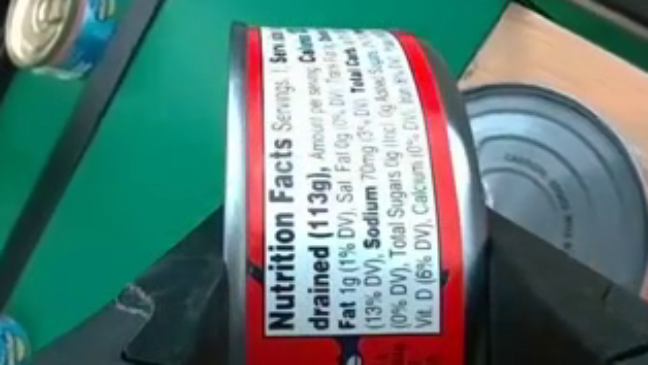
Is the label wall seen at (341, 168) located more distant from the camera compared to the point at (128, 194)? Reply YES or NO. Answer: NO
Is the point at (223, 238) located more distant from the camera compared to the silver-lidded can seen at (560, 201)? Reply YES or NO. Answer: NO
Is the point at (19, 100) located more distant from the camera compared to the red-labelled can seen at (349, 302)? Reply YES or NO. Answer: YES
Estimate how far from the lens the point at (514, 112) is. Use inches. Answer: The point at (514, 112) sits about 7.7 in away.
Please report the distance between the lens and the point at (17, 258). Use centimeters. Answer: The point at (17, 258) sits about 50.4 cm away.
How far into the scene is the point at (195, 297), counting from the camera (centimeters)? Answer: Maybe 7.3 cm.
